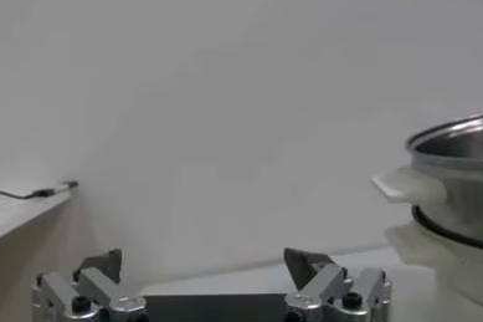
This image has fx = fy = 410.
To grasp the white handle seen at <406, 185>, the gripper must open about 58 millimeters.
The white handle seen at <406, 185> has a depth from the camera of 367 millimeters.
